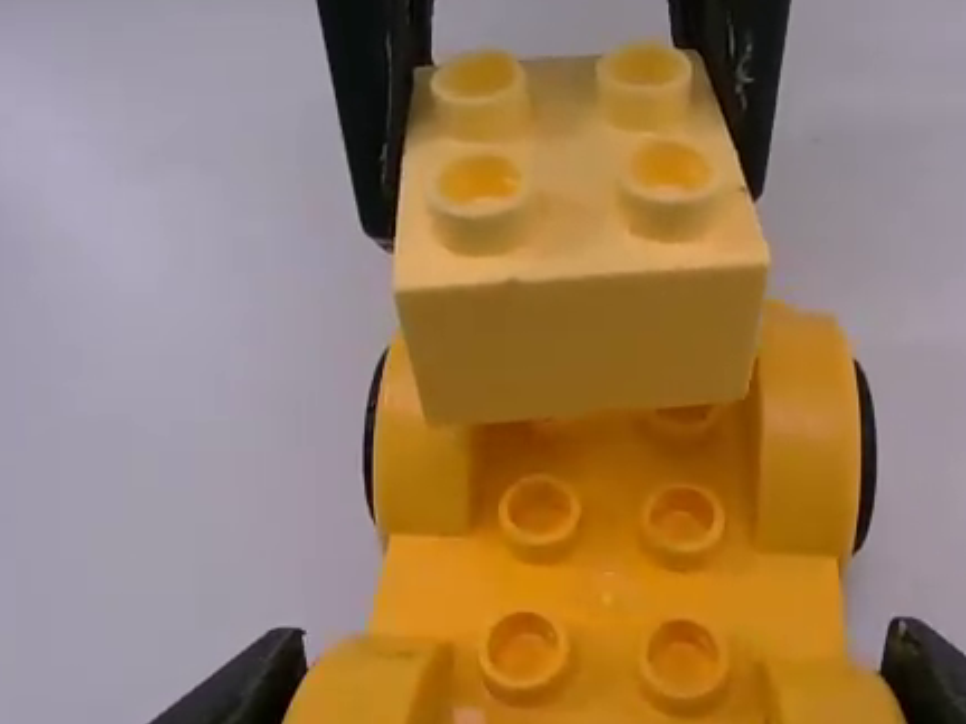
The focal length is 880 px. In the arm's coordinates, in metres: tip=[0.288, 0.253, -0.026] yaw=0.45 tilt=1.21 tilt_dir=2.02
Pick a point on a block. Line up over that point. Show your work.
Block: pixel (580, 249)
Spot straight below the gripper: (597, 675)
Offset right in the image ≈ -0.001 m
Offset up in the image ≈ 0.021 m
Image right, in the arm's axes = (cos(yaw), sin(yaw)) = (cos(0.45), sin(0.45)) = (0.900, 0.435)
Image up, in the arm's axes = (-sin(yaw), cos(yaw)) = (-0.435, 0.900)
Move = offset right × image right + offset up × image up = -0.001 × (0.900, 0.435) + 0.021 × (-0.435, 0.900) = (-0.010, 0.018) m
Goal = tip + move = (0.288, 0.253) + (-0.010, 0.018) = (0.278, 0.271) m
Distance to move = √((-0.010)² + 0.018²) = 0.021 m
Already lined up (within 0.02 m)? 0.021 ≥ 0.02, so no
